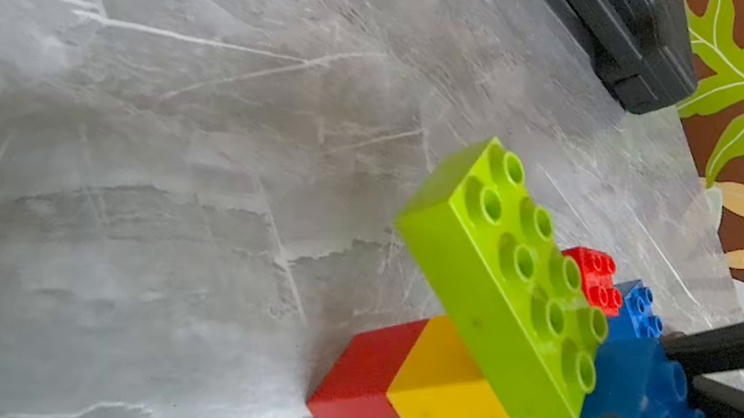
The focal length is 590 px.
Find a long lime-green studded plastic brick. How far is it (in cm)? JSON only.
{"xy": [475, 228], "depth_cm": 13.8}
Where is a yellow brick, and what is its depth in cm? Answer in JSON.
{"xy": [447, 405], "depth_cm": 16.4}
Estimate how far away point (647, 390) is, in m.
0.152
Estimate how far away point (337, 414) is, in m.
0.190
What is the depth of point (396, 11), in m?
0.304
